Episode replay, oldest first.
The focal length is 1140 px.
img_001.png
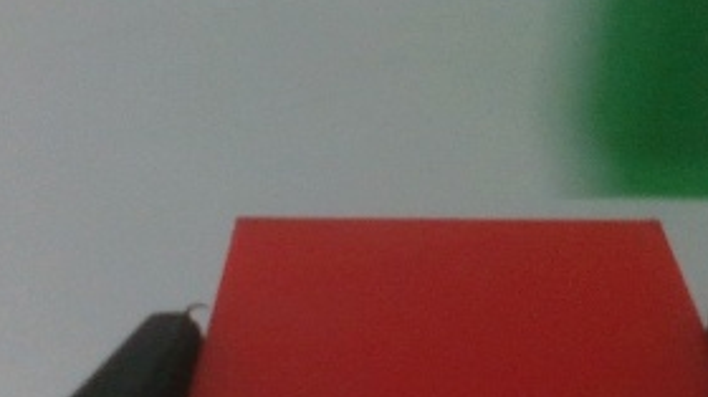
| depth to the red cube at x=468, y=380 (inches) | 4.5 |
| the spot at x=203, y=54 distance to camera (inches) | 9.2 |
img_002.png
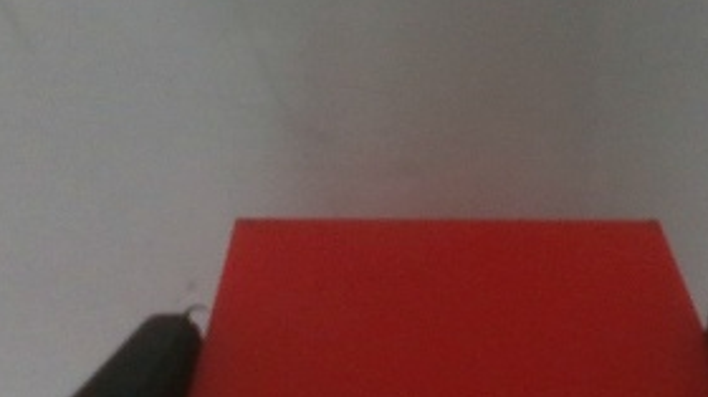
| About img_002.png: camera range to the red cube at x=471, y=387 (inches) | 4.2 |
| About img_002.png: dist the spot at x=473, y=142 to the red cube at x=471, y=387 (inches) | 2.3 |
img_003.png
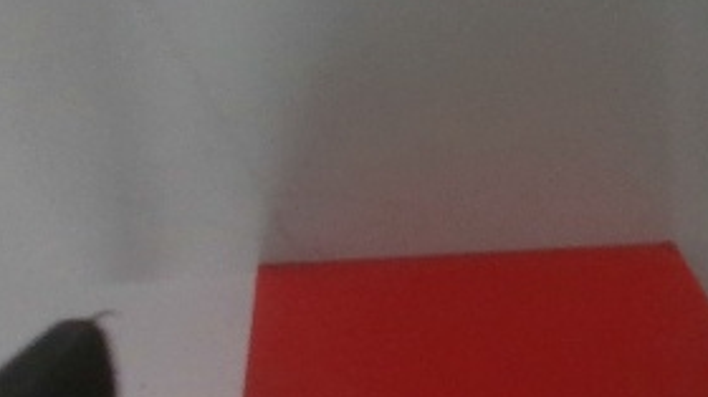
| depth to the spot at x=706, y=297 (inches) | 5.2 |
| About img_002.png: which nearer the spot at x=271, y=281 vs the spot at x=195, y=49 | spot at x=271, y=281 |
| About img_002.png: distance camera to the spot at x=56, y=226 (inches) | 6.3 |
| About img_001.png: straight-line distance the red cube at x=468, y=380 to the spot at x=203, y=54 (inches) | 5.3 |
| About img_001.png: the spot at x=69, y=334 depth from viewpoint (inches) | 10.0 |
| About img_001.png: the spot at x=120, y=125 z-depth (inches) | 9.4 |
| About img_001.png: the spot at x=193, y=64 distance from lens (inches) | 9.2 |
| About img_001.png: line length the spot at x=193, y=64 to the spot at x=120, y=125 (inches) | 0.8 |
